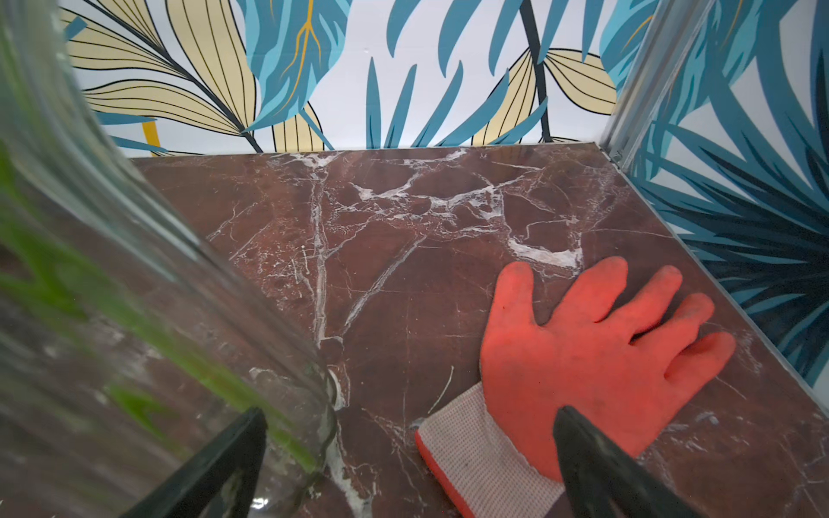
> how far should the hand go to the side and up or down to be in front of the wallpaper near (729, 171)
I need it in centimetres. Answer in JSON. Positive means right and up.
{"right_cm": 32.0, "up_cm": 2.8}
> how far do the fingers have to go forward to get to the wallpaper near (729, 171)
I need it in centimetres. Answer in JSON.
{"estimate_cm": 23.5}
